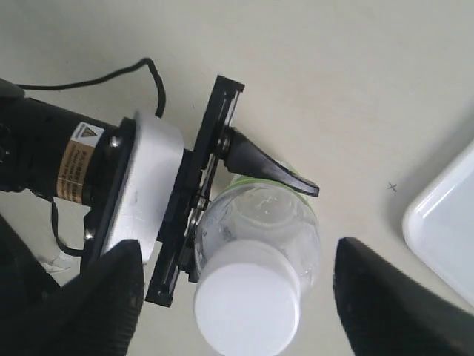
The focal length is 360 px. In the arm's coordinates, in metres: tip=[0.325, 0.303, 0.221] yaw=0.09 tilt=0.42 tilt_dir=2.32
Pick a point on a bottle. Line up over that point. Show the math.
Bottle: pixel (257, 241)
Going straight down, the gripper lands at: (253, 250)
Gap right in the picture ≈ -0.001 m
Gap up in the picture ≈ 0.001 m
Picture right, in the arm's axes = (cos(yaw), sin(yaw)) = (cos(0.09), sin(0.09)) = (0.996, 0.090)
Picture up, in the arm's axes = (-sin(yaw), cos(yaw)) = (-0.090, 0.996)
Move = gap right * picture right + gap up * picture up = -0.001 * (0.996, 0.090) + 0.001 * (-0.090, 0.996) = (-0.001, 0.001) m
New position = tip + move = (0.325, 0.303) + (-0.001, 0.001) = (0.324, 0.304) m
Distance to move = sqrt((-0.001)^2 + 0.001^2) = 0.001 m
Lined up before the move (within 0.02 m)? 0.001 < 0.02, so yes
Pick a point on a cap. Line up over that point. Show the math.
Cap: pixel (247, 292)
Going straight down, the gripper lands at: (253, 250)
Gap right in the picture ≈ -0.001 m
Gap up in the picture ≈ -0.013 m
Picture right, in the arm's axes = (cos(yaw), sin(yaw)) = (cos(0.09), sin(0.09)) = (0.996, 0.090)
Picture up, in the arm's axes = (-sin(yaw), cos(yaw)) = (-0.090, 0.996)
Move = gap right * picture right + gap up * picture up = -0.001 * (0.996, 0.090) + (-0.013) * (-0.090, 0.996) = (0.000, -0.013) m
New position = tip + move = (0.325, 0.303) + (0.000, -0.013) = (0.325, 0.290) m
Distance to move = sqrt(0.000^2 + (-0.013)^2) = 0.013 m
Lined up before the move (within 0.02 m)? 0.013 < 0.02, so yes
